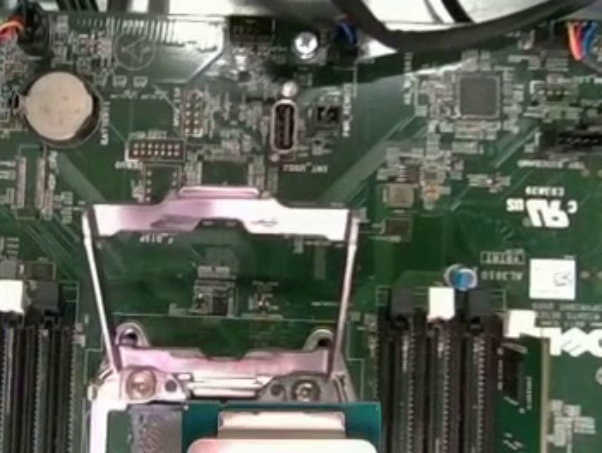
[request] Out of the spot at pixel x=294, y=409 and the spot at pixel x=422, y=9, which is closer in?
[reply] the spot at pixel x=294, y=409
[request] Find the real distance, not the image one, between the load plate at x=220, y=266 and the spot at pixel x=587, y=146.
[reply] 11.0 cm
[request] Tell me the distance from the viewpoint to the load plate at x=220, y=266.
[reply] 19.7 cm
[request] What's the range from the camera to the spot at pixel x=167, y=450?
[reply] 18.8 cm
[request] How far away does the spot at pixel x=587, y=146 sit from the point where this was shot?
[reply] 20.0 cm
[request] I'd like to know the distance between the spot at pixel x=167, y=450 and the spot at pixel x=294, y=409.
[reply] 5.3 cm
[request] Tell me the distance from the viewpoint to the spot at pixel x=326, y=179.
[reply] 20.1 cm
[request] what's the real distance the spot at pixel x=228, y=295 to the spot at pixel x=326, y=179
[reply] 4.4 cm
